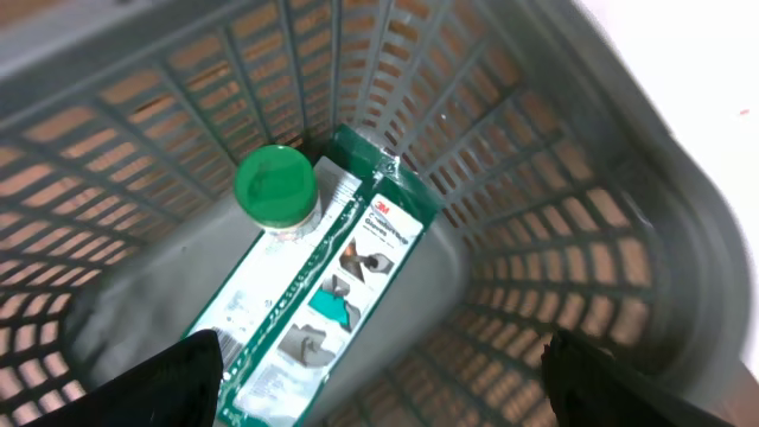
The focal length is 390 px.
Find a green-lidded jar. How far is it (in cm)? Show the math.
Position in the image: (275, 178)
Endpoints: (254, 219), (310, 163)
Size in the image = sqrt((310 - 254)^2 + (219 - 163)^2) = 79 px
Real size: about 6.4 cm
Depth = focal length * real size / size in the image = 390 * 6.4 / 79 = 31.6 cm
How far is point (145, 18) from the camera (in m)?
0.164
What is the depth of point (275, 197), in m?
0.312
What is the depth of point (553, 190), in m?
0.252
